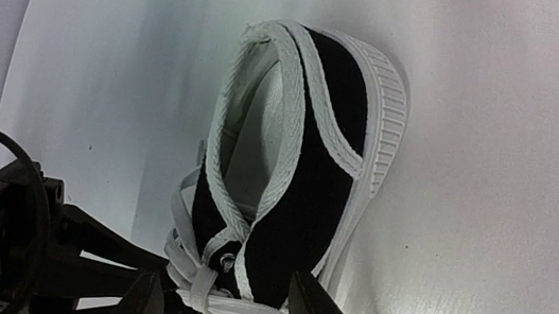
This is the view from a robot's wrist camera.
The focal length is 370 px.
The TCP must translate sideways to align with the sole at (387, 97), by 2.7 inches right.
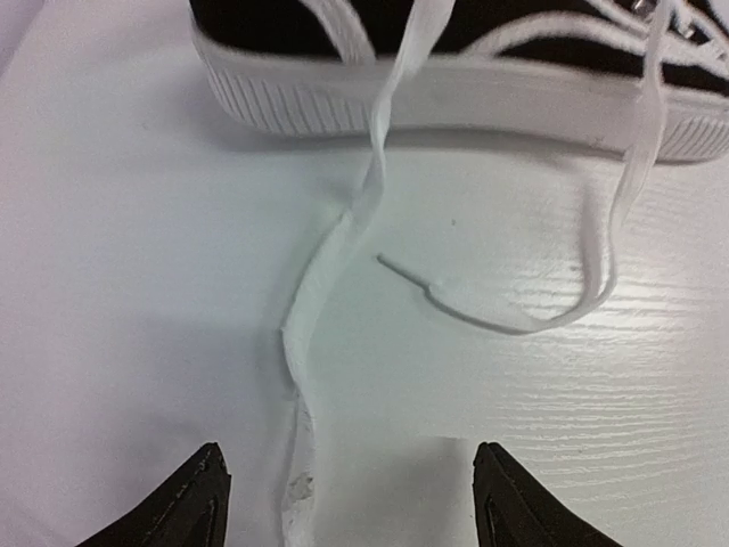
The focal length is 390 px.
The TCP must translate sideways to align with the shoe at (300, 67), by 0.6 inches left.
